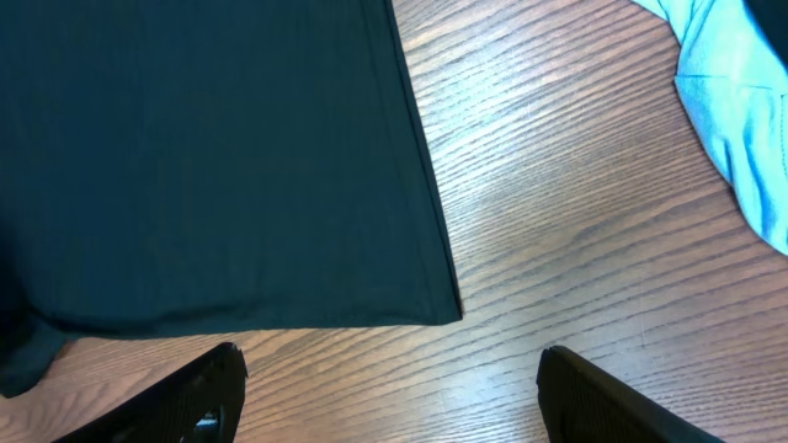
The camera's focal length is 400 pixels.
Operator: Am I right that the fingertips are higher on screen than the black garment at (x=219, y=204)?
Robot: no
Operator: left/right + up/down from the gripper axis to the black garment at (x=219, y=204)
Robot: 0.147 m to the left, 0.058 m down
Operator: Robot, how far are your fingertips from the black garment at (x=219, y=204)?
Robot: 0.289 m
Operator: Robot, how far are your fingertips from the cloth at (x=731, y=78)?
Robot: 0.238 m
